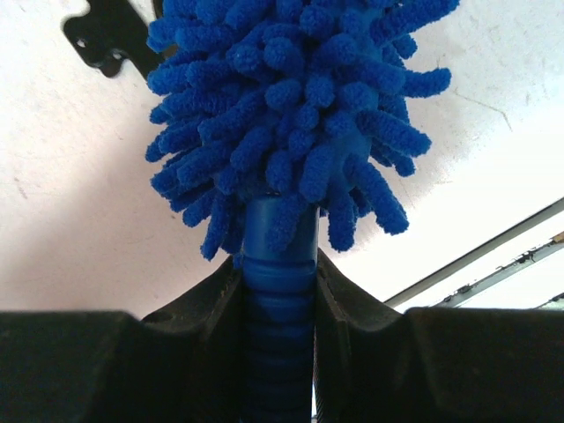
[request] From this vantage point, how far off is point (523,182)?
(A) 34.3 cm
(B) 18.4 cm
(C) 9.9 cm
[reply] B
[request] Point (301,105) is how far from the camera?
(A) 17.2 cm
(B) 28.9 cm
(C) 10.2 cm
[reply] C
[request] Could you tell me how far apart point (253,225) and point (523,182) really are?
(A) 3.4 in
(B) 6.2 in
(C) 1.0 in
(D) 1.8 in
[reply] B
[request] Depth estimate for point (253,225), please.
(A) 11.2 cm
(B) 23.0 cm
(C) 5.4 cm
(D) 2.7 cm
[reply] A
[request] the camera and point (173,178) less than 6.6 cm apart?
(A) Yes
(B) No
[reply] B
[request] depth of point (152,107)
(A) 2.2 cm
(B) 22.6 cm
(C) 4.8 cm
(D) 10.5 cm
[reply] B
